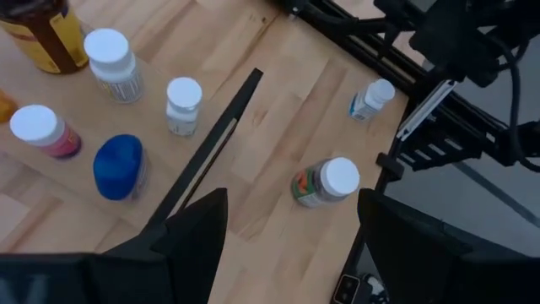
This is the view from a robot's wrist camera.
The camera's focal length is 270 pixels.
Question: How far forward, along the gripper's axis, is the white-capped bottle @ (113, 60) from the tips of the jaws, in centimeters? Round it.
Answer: 21cm.

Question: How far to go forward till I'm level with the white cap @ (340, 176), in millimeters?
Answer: 234mm.

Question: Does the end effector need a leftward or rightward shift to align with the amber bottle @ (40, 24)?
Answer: Left.

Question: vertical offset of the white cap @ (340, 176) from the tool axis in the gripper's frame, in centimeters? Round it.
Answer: Down 9cm.

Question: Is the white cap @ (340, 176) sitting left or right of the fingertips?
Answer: Right.

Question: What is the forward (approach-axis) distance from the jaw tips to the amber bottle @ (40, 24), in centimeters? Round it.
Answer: 21cm.

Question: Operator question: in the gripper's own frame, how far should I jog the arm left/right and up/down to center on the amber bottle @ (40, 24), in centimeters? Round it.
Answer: Left 25cm and up 9cm.

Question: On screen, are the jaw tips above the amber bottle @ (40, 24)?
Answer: No.

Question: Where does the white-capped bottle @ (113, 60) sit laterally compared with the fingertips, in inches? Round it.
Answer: Left 7in.

